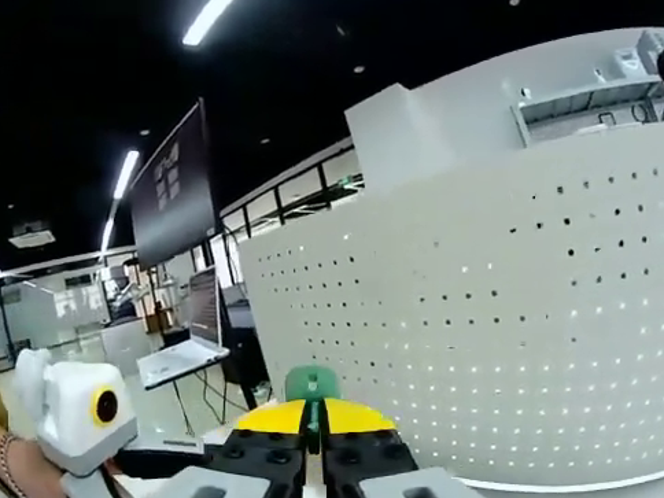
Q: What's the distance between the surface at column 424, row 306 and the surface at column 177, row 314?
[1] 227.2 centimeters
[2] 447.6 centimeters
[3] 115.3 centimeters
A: [2]
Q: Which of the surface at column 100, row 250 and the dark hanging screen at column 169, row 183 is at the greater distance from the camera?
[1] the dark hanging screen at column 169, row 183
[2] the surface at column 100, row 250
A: [2]
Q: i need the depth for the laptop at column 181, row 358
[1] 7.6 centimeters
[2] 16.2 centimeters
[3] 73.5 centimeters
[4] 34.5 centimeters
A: [3]
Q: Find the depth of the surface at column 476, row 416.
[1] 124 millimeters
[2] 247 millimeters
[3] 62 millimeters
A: [2]
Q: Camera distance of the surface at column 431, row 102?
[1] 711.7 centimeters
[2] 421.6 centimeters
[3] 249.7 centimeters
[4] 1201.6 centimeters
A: [3]
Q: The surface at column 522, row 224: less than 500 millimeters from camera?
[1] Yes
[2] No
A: [1]
